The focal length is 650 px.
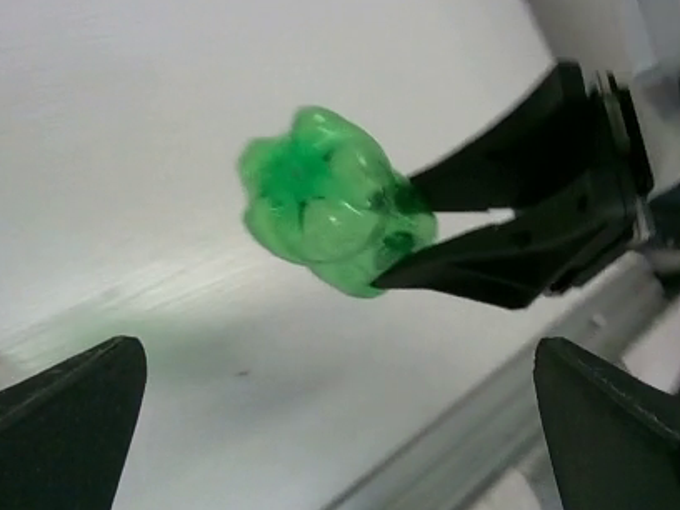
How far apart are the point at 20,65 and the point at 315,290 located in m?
0.26

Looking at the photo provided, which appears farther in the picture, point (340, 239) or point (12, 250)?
point (12, 250)

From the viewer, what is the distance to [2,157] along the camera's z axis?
1.410 feet

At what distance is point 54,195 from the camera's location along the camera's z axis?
44.0 centimetres

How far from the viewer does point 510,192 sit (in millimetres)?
323

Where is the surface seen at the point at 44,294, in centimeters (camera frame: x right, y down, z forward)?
(-18.8, 2.5, 41.9)

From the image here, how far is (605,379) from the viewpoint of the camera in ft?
0.36

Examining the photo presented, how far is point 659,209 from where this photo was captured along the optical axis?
0.811 ft

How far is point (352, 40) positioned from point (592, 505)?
566 mm

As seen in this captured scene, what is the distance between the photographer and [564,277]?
29.2 centimetres

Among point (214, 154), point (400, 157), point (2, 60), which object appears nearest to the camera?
point (2, 60)

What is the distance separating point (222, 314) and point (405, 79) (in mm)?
311

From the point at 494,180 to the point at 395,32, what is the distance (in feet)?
1.27

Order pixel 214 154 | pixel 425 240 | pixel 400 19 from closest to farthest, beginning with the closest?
pixel 425 240 → pixel 214 154 → pixel 400 19

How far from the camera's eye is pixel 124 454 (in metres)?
0.14

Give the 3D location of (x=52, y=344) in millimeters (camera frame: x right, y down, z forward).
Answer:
(-181, 56, 413)

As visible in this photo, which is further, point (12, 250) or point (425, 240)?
point (12, 250)

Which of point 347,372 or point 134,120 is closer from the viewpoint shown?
point 134,120

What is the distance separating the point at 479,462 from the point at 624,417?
49.6 centimetres

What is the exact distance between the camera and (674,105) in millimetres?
221

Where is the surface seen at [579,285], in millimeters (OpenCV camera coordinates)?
(111, 14, 297)

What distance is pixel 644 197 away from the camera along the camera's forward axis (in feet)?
0.80

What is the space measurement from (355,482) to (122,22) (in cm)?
39.3
